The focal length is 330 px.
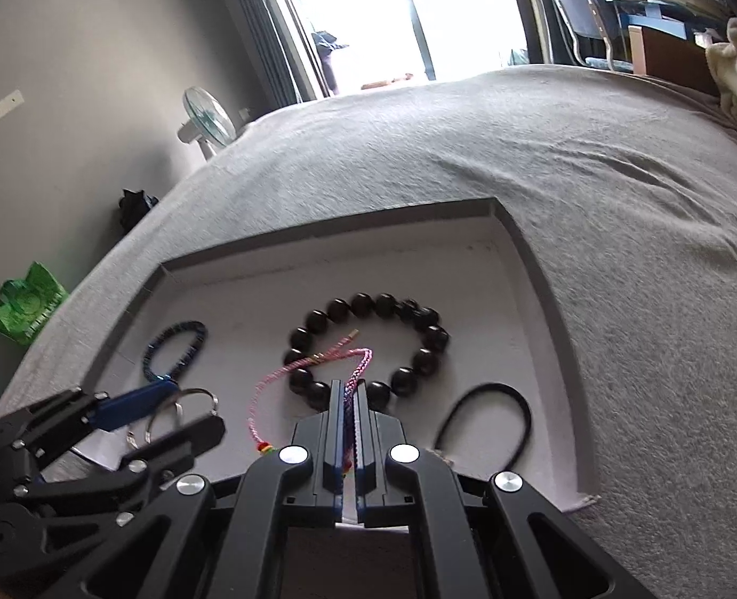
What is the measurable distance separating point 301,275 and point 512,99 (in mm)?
536

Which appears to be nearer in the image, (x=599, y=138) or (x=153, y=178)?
(x=599, y=138)

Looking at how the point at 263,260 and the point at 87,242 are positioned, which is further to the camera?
the point at 87,242

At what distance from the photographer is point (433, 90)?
2.057 ft

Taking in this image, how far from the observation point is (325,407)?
15.9 cm

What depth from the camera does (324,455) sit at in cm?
8.0

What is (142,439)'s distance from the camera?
0.536 ft

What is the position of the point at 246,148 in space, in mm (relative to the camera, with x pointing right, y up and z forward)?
(-274, 351, 658)

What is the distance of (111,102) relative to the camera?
40.05 inches

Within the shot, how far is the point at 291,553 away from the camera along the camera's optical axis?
109mm

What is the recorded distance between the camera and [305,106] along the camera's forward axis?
78.9 cm

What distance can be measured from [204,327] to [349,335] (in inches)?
4.66

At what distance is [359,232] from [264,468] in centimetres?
18.7

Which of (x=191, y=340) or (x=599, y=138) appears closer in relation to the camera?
(x=191, y=340)

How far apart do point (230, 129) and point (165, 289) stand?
162.3cm

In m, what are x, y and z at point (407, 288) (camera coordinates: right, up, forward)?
(0.025, 0.007, 0.211)

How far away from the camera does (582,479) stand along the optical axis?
8.4 cm
